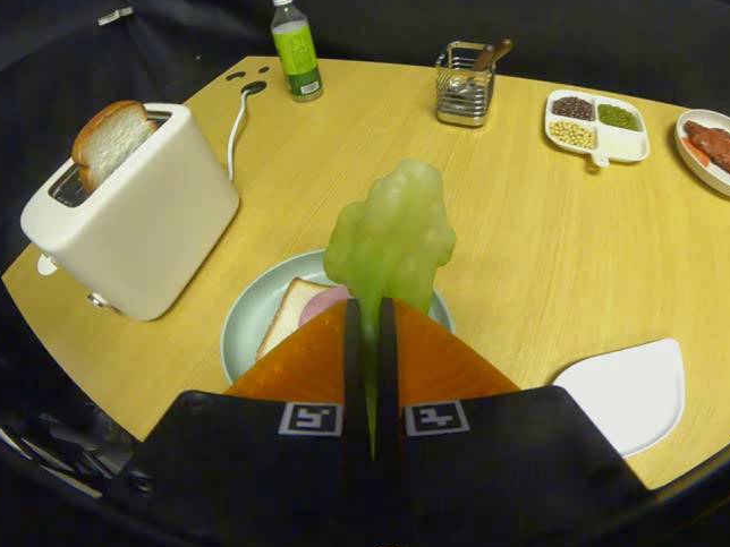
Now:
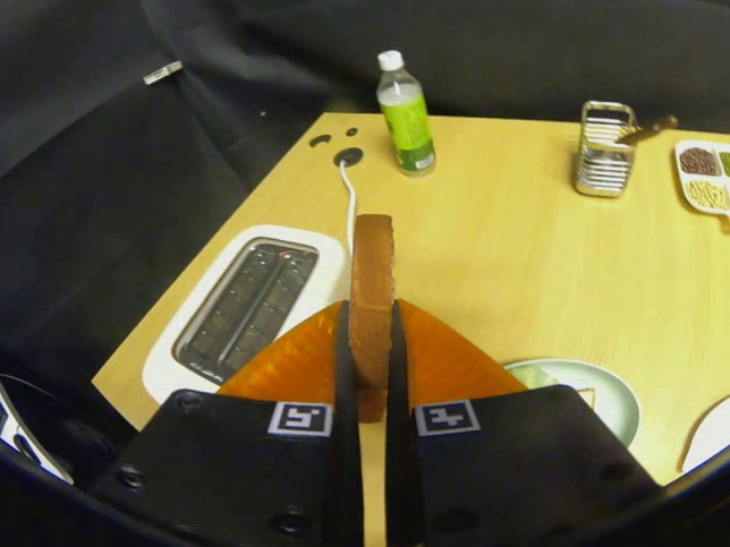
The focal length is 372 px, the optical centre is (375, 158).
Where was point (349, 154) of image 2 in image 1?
[255, 86]
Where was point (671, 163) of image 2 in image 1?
[541, 106]
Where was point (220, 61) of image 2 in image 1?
[165, 8]
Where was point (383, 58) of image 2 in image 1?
out of view
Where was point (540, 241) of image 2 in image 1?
[385, 154]
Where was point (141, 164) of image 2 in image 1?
[85, 95]
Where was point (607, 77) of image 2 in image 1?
[490, 30]
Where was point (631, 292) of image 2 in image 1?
[461, 202]
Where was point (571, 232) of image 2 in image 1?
[417, 149]
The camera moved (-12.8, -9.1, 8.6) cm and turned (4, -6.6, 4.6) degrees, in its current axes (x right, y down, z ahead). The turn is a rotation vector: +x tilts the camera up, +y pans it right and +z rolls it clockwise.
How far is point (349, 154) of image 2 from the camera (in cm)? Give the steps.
In image 1: (255, 86)
Lens distortion: too large to triangulate
Estimated depth ≈ 67.5 cm
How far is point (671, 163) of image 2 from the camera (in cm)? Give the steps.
In image 1: (541, 106)
Lens distortion: too large to triangulate
Estimated depth ≈ 44.3 cm
